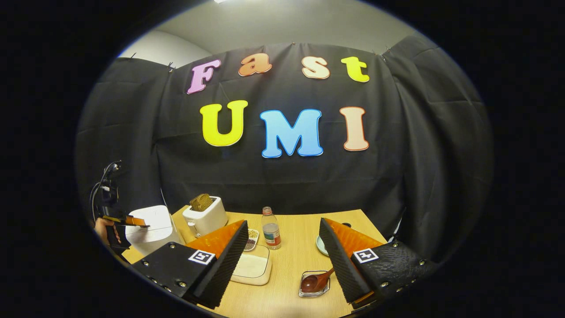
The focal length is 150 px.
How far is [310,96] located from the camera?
0.757 meters

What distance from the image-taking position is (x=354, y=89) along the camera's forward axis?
0.726 metres

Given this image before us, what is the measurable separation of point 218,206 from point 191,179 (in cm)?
44.0

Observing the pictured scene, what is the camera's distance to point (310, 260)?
38.7 cm

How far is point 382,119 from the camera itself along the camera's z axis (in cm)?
71.5

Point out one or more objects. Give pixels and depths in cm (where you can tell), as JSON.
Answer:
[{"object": "toaster", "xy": [205, 216], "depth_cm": 47.7}, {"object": "small clear holder", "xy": [310, 294]}, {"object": "plate", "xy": [322, 247]}, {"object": "bottle", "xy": [270, 229], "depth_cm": 44.1}, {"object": "wooden desk", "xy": [291, 283]}]

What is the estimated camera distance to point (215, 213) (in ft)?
1.813

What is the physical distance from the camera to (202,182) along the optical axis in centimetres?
84.2

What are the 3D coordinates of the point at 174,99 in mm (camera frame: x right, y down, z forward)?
(-813, -517, 717)

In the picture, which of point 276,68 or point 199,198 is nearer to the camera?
point 199,198

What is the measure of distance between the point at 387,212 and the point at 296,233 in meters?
0.679

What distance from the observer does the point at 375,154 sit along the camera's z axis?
744mm

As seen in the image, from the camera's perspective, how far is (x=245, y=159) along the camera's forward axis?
81.4 cm

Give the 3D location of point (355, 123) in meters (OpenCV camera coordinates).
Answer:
(0.423, -0.256, 0.749)

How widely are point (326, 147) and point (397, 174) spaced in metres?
0.542

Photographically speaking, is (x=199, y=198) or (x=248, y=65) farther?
(x=248, y=65)

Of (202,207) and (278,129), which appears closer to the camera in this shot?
(202,207)

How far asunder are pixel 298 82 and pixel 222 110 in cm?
50.6
